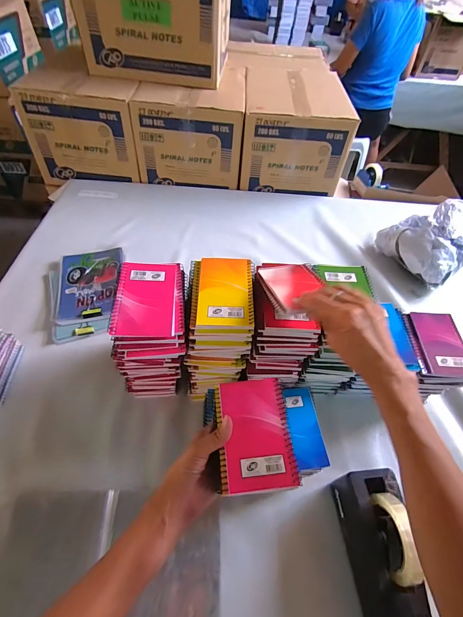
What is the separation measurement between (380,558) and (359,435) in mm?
199

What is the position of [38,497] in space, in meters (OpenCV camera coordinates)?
(-0.322, 0.314, 0.512)

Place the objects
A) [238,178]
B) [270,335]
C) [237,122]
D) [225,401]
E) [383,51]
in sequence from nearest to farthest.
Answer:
[225,401] → [270,335] → [237,122] → [238,178] → [383,51]

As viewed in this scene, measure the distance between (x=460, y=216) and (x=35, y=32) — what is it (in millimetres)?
2481

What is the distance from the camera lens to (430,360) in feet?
1.80

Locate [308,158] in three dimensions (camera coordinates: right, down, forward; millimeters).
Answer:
(253, -493, 1012)

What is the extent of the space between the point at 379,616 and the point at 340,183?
1.40 metres

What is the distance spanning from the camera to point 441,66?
2.04 metres

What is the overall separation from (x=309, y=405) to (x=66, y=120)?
1086 mm

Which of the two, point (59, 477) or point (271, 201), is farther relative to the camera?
point (271, 201)

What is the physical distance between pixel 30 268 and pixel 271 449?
816mm

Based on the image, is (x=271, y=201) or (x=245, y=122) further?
(x=271, y=201)

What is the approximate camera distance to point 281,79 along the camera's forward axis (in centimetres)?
110.7

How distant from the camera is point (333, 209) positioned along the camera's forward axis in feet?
3.47

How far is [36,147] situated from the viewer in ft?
3.43

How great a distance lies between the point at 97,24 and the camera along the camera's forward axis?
0.92m

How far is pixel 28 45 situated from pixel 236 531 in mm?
2572

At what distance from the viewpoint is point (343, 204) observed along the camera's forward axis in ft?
3.57

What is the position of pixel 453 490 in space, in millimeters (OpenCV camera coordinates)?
(199, 162, 275)

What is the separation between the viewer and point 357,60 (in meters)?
1.71

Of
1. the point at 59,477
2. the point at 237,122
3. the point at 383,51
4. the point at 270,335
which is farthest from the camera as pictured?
the point at 383,51

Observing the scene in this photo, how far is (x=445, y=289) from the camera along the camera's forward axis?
1118 mm

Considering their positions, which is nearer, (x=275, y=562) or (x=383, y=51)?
(x=275, y=562)
